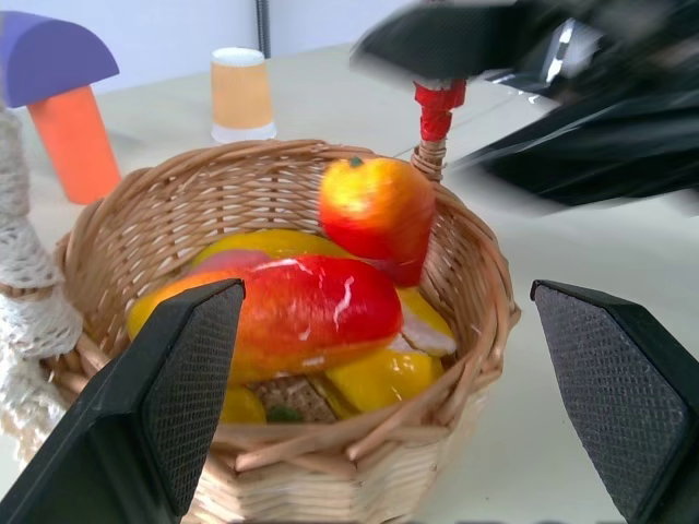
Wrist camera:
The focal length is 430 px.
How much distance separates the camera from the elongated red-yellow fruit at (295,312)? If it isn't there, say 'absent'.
~16.8 centimetres

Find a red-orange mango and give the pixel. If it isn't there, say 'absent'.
(375,216)

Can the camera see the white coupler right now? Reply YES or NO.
NO

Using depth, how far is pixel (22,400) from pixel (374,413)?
~10.4 centimetres

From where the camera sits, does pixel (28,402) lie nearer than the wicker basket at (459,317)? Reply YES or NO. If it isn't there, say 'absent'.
YES

